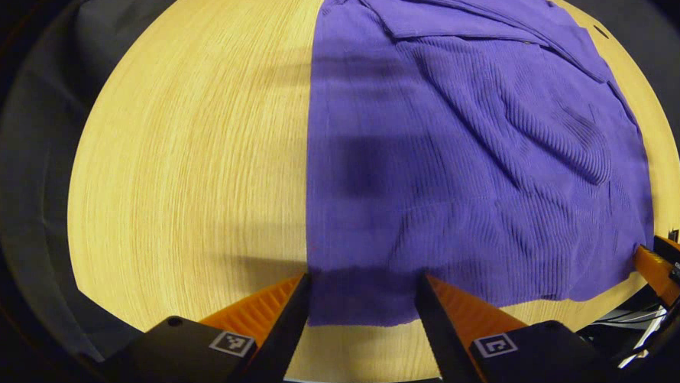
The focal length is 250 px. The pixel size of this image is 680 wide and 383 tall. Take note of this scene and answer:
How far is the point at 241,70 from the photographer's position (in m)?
0.195

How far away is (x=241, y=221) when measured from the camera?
0.552 feet

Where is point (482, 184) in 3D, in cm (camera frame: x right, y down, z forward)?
(9.9, -0.5, 15.0)

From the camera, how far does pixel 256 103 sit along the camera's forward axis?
18.5cm

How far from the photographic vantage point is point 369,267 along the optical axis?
14.8cm

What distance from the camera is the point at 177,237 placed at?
17.1cm

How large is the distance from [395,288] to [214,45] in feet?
1.087

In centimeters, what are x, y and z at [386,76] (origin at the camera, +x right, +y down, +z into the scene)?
(3.7, -10.8, 17.9)

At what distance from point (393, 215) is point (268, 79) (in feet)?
0.548

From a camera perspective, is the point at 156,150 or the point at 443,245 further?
the point at 156,150

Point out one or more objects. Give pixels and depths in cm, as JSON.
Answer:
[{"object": "purple ribbed sweater", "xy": [468, 157], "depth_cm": 15.4}, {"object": "round wooden table", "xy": [193, 157], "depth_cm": 18.2}]

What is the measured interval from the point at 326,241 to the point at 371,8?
26.7 centimetres

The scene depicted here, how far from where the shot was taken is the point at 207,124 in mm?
187

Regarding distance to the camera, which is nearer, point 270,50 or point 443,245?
point 443,245

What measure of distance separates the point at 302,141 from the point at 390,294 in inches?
5.33

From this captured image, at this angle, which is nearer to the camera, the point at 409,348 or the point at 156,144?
the point at 409,348

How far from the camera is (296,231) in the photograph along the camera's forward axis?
0.535 feet

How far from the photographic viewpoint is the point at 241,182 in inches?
6.82
